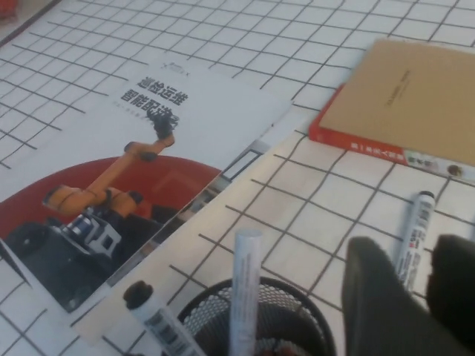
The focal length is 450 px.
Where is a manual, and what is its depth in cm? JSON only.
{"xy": [102, 194], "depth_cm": 43.2}
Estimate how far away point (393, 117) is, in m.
0.431
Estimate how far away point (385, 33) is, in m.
0.569
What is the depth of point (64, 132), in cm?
52.2
